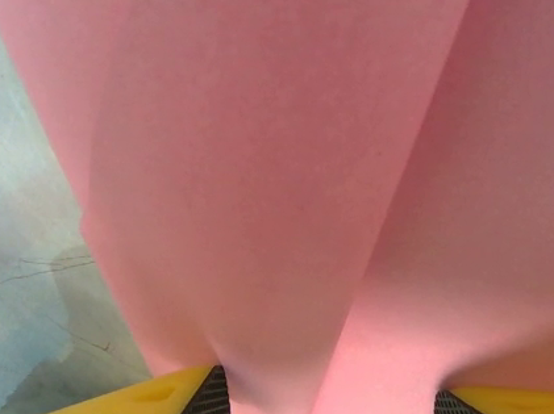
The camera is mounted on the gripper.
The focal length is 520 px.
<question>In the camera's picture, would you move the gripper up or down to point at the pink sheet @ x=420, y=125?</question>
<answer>up</answer>
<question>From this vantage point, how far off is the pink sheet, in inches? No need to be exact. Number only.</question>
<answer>2</answer>
